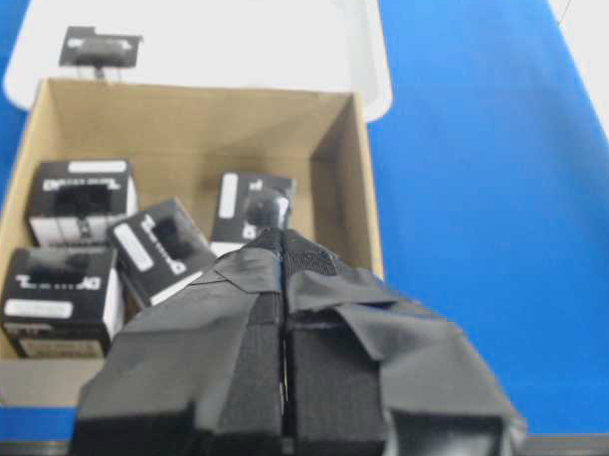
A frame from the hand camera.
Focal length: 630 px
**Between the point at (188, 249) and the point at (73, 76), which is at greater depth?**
the point at (73, 76)

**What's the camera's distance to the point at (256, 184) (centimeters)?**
40.0 cm

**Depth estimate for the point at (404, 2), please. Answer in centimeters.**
60.9 cm

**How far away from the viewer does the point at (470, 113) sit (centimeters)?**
52.2 cm

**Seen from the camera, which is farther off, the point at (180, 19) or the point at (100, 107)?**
the point at (180, 19)

